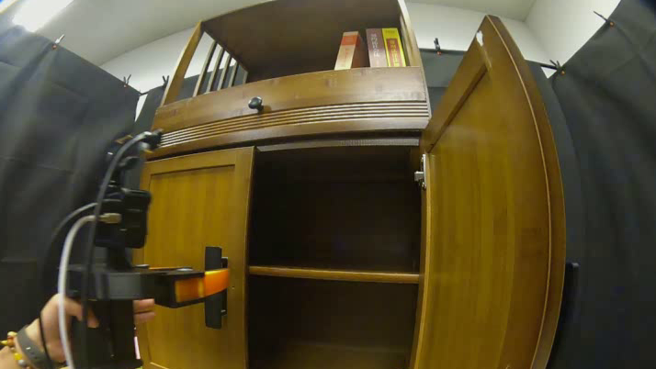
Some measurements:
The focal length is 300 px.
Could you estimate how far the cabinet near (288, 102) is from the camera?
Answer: Roughly 49.5 cm.
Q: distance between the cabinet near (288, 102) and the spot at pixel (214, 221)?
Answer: 26.6 cm
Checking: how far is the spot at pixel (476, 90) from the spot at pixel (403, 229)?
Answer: Roughly 56.1 cm.
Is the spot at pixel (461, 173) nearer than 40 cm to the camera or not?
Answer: yep
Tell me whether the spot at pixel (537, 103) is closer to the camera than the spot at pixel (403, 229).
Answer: yep
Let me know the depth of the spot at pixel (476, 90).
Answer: 20.6 cm from the camera.
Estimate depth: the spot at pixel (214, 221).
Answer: Depth: 47.3 cm.
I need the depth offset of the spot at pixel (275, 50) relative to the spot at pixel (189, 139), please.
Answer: Roughly 31.3 cm farther from the camera.
